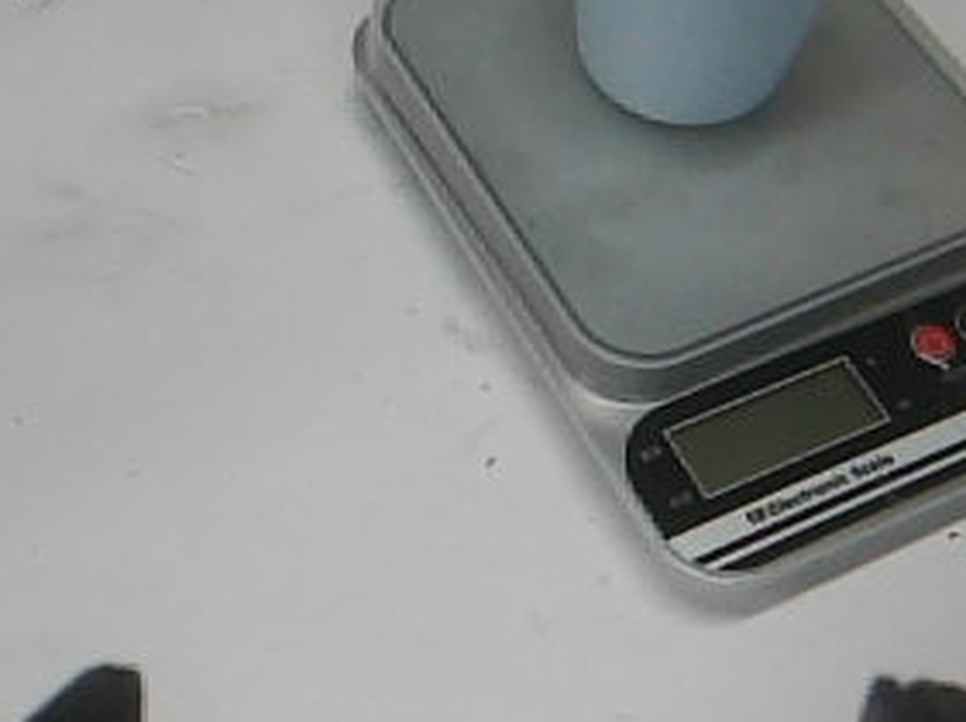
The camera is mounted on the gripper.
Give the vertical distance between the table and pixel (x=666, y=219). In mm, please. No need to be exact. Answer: about 37 mm
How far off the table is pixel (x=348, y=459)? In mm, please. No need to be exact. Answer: about 0 mm
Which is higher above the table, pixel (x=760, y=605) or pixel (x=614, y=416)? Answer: pixel (x=614, y=416)
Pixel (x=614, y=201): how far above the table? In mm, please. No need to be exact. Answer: about 37 mm
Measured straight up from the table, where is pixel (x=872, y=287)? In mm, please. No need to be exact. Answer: about 31 mm
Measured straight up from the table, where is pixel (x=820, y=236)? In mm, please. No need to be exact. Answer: about 36 mm
